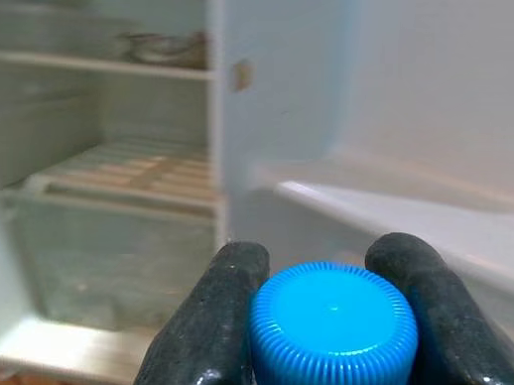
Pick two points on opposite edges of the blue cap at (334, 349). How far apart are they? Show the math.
Physical span ≈ 2.7 cm
Edge pixels: (250, 335), (412, 363)
Span in pixels = √((412 − 250)² + (363 − 335)²) = 164 px
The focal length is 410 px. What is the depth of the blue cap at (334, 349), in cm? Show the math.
Distance from the camera = focal length × physical span ÷ span in pixels = 410 × 2.7 ÷ 164 = 6.8 cm
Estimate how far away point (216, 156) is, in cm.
23.8
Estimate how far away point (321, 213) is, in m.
0.228
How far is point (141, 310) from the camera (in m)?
0.614
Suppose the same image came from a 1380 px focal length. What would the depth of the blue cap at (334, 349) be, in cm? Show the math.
Distance from the camera = focal length × physical span ÷ span in pixels = 1380 × 2.7 ÷ 164 = 22.7 cm
